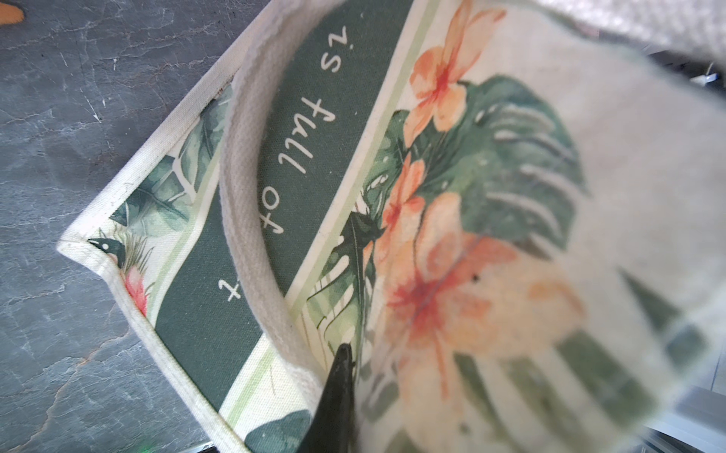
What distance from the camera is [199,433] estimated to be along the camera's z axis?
11.08 inches

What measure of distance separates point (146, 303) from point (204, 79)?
17.8cm

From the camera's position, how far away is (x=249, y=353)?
7.45 inches

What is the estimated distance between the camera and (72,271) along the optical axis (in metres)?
0.217

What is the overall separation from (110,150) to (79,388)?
205 millimetres

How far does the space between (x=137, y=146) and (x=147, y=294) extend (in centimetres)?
12.2

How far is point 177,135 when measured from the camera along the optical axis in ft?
0.665

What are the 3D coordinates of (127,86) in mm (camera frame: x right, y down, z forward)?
(-197, -103, 212)

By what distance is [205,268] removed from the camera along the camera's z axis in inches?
6.73

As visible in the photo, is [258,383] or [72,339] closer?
[258,383]

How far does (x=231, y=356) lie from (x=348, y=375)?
0.143 metres

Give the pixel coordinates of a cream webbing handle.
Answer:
[239, 196]

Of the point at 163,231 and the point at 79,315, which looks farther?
the point at 79,315

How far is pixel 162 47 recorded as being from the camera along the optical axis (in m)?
0.217

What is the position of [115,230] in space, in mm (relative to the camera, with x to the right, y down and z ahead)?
(-187, 9, 191)

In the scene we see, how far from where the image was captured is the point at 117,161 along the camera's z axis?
0.217 meters

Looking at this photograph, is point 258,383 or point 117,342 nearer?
point 258,383

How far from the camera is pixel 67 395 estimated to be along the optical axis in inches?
8.97
